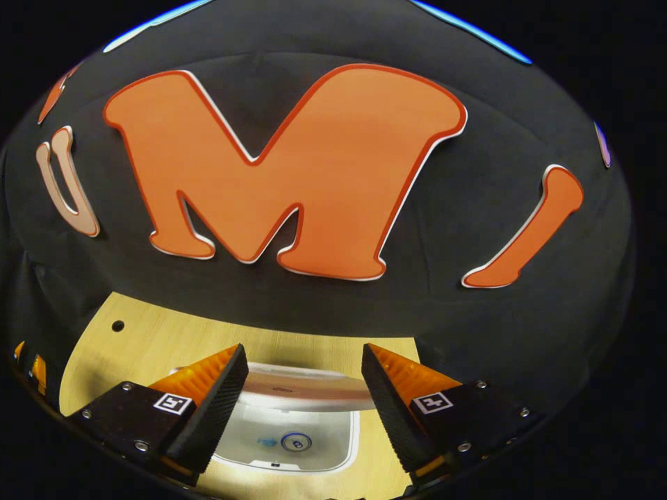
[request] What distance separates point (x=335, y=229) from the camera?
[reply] 23.0 cm
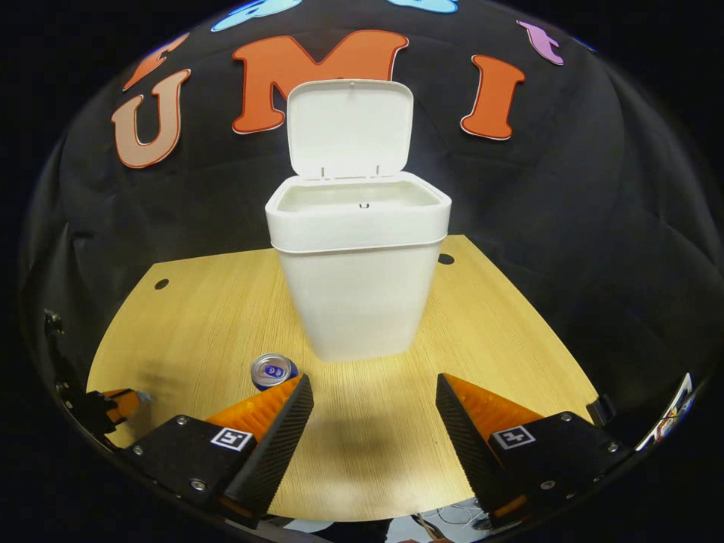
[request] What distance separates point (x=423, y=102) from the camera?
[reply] 39.1 cm
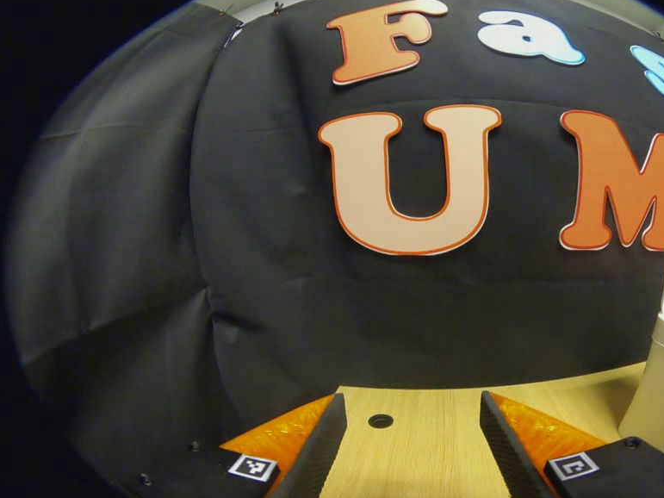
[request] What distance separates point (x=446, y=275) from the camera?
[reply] 49.6 cm
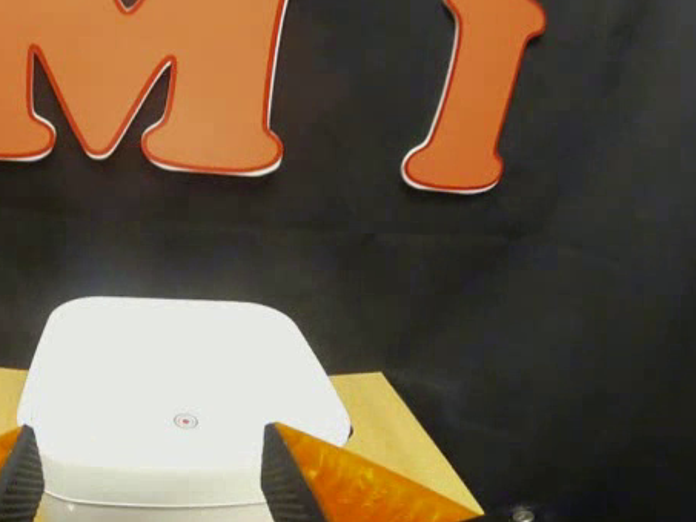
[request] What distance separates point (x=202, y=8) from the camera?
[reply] 39.9 cm
